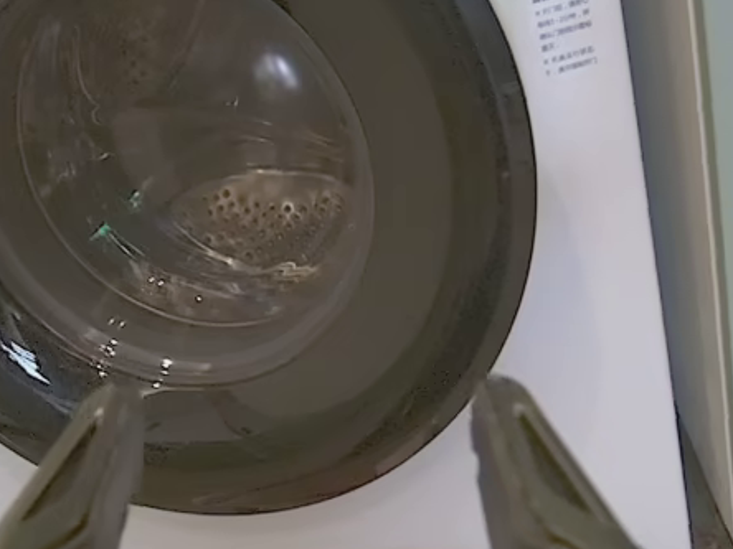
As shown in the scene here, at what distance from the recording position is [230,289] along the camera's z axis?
58.5cm

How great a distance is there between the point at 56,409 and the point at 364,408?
9.18 inches

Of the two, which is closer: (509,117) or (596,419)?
(509,117)

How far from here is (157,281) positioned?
590mm

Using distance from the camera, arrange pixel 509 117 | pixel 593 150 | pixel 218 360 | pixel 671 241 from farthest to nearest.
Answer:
pixel 218 360 → pixel 671 241 → pixel 593 150 → pixel 509 117

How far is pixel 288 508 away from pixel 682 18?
1.363 ft

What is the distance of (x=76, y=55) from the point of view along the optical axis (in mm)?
508

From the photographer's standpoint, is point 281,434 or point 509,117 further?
point 281,434

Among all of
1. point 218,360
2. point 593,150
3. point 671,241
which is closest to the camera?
point 593,150

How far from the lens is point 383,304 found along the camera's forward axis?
52.9 cm

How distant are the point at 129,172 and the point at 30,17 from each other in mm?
118

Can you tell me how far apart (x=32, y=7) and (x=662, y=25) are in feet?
1.237

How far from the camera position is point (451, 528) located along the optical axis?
64.3cm

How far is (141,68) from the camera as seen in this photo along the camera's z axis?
1.671 feet

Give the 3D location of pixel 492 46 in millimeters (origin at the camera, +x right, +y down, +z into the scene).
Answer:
(65, -119, 430)

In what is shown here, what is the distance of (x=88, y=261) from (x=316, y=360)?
0.186m

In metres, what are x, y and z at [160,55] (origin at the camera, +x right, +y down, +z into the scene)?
(-0.130, -0.139, 0.502)

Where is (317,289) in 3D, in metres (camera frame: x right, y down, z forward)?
(-0.035, 0.011, 0.574)

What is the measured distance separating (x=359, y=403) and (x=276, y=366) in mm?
70

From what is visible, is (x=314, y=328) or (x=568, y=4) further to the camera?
(x=314, y=328)

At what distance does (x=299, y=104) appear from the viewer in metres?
0.510

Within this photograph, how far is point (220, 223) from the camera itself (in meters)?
0.562

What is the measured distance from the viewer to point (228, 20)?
48.3 centimetres
